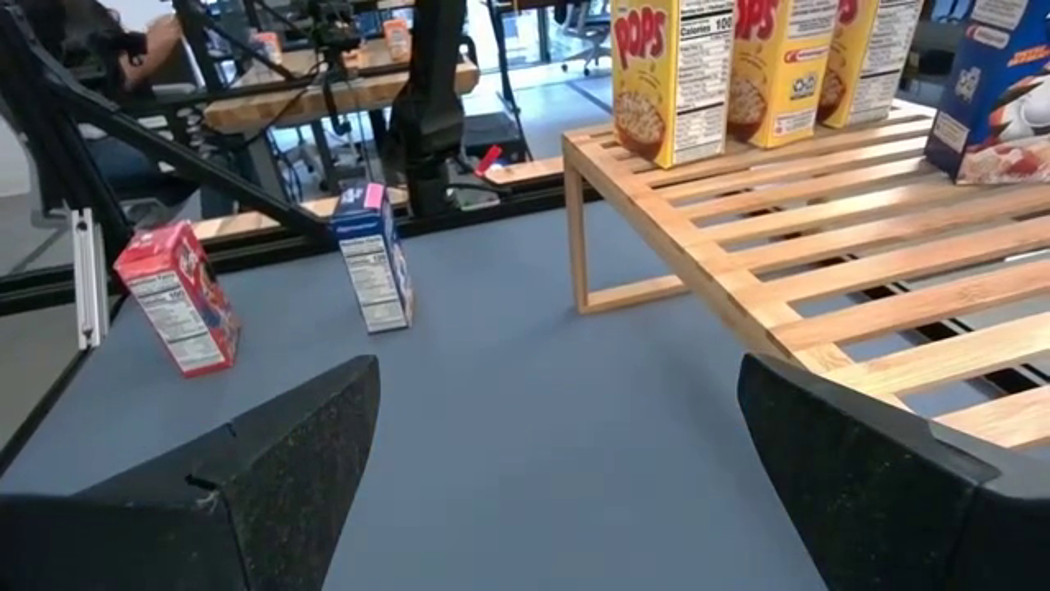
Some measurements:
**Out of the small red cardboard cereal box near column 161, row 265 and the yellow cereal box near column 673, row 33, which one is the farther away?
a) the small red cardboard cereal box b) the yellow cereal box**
a)

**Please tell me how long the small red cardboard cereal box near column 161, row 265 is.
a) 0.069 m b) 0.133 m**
b)

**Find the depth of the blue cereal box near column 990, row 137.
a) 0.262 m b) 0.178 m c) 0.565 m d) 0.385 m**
a)

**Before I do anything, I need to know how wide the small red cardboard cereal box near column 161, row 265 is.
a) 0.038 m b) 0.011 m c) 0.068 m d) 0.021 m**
c)

